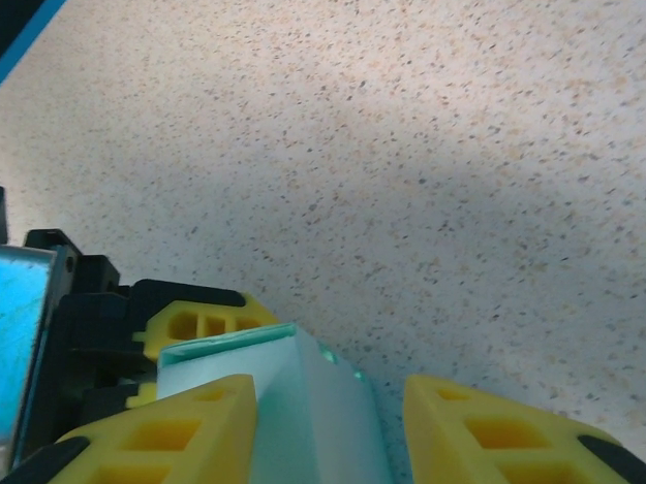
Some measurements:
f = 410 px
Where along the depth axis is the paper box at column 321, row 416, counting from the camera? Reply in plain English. The z-distance from the camera to the paper box at column 321, row 416 is 4.1 inches.
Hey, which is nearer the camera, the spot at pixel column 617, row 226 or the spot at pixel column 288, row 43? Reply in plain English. From the camera's viewpoint, the closer of the spot at pixel column 617, row 226 and the spot at pixel column 288, row 43 is the spot at pixel column 617, row 226.
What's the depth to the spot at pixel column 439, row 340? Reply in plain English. The z-distance from the camera to the spot at pixel column 439, row 340 is 7.2 inches.
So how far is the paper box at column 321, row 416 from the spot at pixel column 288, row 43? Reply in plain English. Going straight from the paper box at column 321, row 416 to the spot at pixel column 288, row 43 covers 10.3 inches.
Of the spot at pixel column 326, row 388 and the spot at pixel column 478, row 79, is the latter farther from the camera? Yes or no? yes
